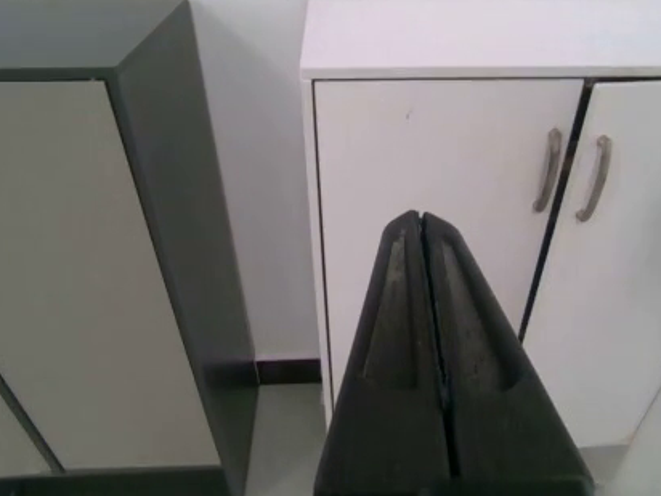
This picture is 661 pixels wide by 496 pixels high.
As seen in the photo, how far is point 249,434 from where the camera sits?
1.04 meters

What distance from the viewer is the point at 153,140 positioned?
55.5cm

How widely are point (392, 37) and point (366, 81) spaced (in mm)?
97

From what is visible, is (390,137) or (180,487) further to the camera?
(180,487)

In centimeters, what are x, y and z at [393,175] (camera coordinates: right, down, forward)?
(6.3, -7.2, 52.9)

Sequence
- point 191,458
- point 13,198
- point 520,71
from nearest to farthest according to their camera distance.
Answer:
1. point 520,71
2. point 13,198
3. point 191,458

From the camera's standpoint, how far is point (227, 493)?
94.8cm

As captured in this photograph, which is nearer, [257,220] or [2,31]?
[2,31]

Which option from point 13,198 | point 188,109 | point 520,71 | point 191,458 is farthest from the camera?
point 191,458

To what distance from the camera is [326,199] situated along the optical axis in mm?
546

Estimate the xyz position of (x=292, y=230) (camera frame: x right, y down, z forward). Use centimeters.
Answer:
(-6.5, -3.0, 92.4)

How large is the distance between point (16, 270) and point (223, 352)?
33.1 centimetres

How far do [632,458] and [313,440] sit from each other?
2.040 feet

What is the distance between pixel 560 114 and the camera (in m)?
0.49

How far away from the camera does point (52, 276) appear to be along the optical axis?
612 millimetres

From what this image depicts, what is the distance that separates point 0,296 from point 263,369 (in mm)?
598

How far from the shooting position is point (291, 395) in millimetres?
1136

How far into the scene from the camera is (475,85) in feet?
1.54

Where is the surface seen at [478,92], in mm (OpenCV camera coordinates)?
(134, -141, 474)

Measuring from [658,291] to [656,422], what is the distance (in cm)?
55.4

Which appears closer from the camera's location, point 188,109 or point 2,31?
point 2,31

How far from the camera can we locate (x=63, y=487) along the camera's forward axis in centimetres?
96.2

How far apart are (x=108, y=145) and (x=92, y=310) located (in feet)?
0.75
